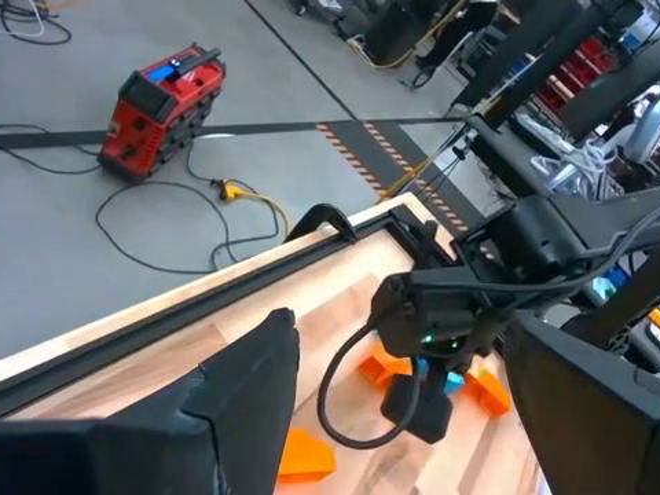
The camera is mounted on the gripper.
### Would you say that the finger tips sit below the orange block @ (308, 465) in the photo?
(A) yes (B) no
(B)

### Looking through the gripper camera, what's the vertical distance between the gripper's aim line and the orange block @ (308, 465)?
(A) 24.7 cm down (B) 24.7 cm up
(A)

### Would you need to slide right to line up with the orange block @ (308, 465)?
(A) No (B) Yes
(A)

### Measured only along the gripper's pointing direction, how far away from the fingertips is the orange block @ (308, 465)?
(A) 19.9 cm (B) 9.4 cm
(A)

